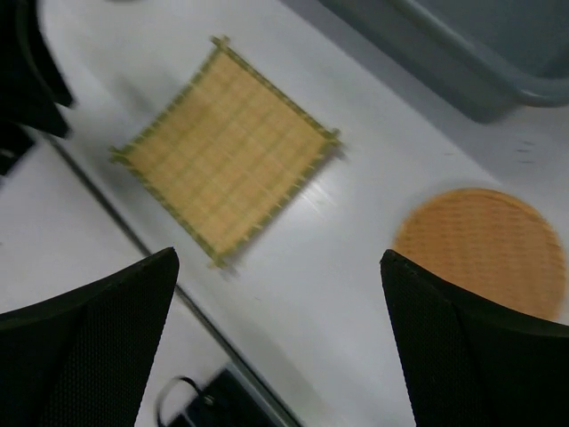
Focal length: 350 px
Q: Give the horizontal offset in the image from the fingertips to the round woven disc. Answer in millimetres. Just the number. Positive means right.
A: 208
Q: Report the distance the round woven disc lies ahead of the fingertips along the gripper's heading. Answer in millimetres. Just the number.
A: 137
